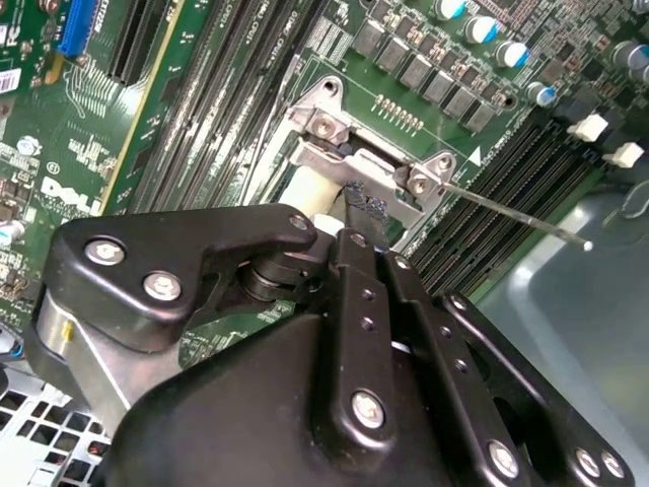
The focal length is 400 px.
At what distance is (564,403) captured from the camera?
96 millimetres

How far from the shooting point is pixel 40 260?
19.0 centimetres

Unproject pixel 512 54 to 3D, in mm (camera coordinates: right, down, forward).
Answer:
(66, -65, 138)

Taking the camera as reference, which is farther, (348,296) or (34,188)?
(34,188)

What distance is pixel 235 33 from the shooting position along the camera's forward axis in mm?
140

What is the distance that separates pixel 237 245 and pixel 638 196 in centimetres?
15.5

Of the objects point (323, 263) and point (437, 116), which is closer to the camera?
point (323, 263)

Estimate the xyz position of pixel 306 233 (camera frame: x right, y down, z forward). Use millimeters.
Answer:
(-4, -2, 112)

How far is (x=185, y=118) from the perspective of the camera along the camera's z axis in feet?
0.505

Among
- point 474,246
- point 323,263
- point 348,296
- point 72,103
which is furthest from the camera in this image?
point 474,246

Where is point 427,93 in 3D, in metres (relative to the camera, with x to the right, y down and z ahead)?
(0.038, -0.054, 0.146)

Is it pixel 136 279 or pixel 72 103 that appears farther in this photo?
pixel 72 103

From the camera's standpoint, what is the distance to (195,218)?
92mm

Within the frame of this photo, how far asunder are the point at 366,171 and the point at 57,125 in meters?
0.124

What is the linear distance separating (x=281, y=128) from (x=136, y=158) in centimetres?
5.5

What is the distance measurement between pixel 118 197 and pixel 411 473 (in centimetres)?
13.5

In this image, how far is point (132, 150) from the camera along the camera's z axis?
136 mm

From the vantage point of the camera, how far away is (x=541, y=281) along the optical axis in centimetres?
18.2

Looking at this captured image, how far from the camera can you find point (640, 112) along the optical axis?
0.513 feet

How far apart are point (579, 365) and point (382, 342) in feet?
0.364

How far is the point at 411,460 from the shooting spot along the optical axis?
0.215ft

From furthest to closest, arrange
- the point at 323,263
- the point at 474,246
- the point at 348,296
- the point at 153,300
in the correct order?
the point at 474,246, the point at 323,263, the point at 348,296, the point at 153,300
